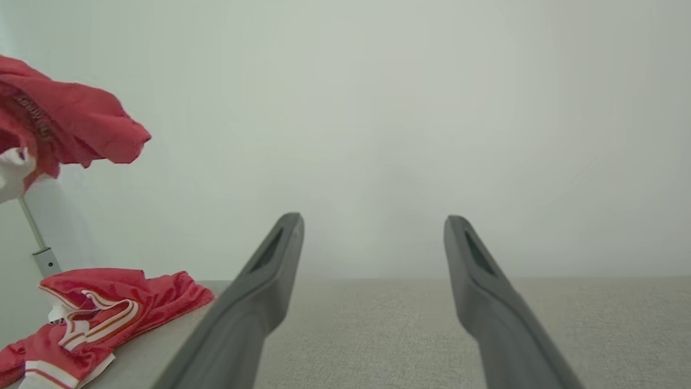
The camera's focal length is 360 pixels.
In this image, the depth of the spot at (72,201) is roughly 1.128 m.
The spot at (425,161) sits 0.661 m from the camera.
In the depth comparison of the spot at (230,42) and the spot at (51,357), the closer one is the spot at (51,357).
